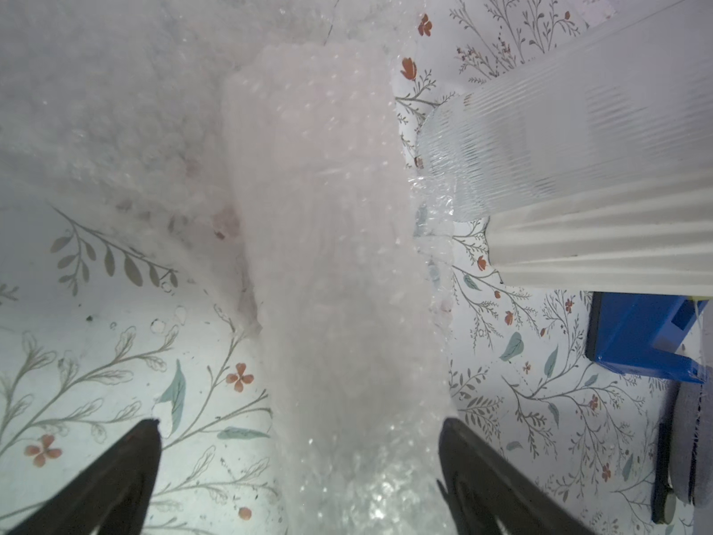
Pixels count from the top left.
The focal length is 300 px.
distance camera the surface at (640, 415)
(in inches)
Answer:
approximately 14.6in
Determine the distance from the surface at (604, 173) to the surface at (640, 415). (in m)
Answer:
approximately 0.322m
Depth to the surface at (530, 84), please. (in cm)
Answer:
approximately 18.2cm
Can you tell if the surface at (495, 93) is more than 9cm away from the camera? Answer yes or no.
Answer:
yes
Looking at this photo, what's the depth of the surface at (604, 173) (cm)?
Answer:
approximately 17.6cm
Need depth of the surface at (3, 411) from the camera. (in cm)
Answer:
approximately 10.1cm
